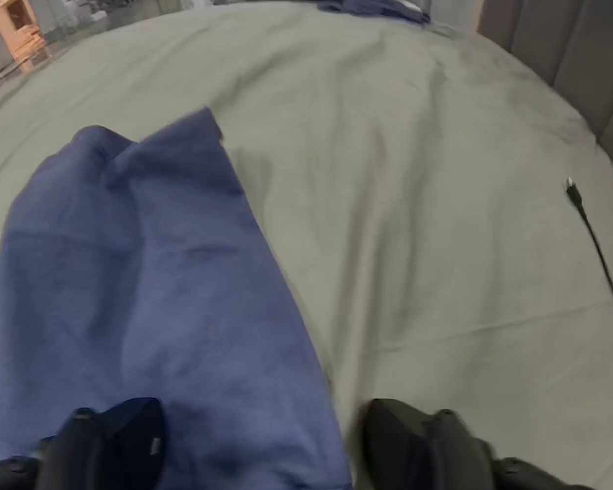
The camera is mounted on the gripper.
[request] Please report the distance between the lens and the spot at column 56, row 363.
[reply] Approx. 82 mm
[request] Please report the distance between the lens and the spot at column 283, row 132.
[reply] Approx. 162 mm
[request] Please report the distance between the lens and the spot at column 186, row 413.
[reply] Approx. 82 mm
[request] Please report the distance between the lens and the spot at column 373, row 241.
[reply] Approx. 125 mm
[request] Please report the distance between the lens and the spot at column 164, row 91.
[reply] Approx. 195 mm
